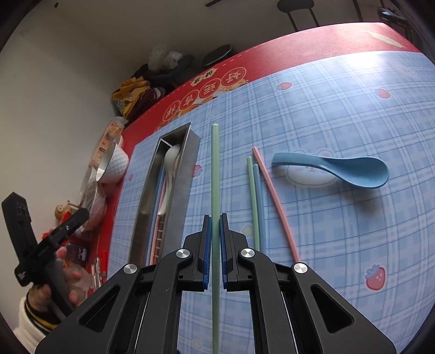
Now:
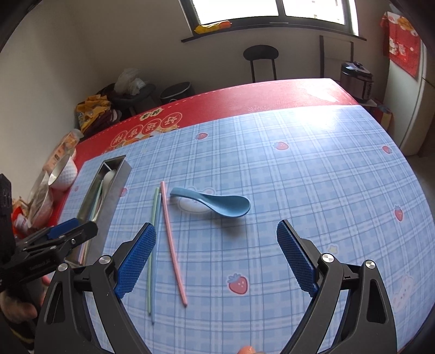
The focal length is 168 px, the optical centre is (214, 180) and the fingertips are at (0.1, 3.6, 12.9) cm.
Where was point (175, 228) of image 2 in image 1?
[291, 211]
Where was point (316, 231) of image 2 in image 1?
out of view
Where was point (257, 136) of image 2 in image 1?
[352, 82]
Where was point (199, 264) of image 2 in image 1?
[331, 260]
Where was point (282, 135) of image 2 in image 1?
[377, 81]
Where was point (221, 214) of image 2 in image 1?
[353, 184]
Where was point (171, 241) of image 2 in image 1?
[288, 231]
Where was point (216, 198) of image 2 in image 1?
[340, 162]
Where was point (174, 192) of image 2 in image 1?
[278, 159]
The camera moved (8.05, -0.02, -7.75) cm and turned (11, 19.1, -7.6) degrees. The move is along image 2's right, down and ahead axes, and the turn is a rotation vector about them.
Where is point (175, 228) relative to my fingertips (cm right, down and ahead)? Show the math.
In image 1: (291, 211)
Lens distortion: too large to triangulate
Depth ≈ 25.4 cm
Right of the camera ≈ -6.1 cm
Down from the camera ≈ 7.5 cm
From the fingertips = (right, down, depth) - fingertips = (-6.1, 7.5, 25.4) - (0.1, 3.6, 12.9) = (-6.2, 3.9, 12.5) cm
Between the fingers? no
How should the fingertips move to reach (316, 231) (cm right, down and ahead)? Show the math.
In image 1: out of view, so can't triangulate
Depth ≈ 19.2 cm
Right of the camera ≈ 13.9 cm
Down from the camera ≈ 6.9 cm
From the fingertips = (right, down, depth) - fingertips = (13.9, 6.9, 19.2) - (0.1, 3.6, 12.9) = (13.8, 3.3, 6.3) cm
Between the fingers? no
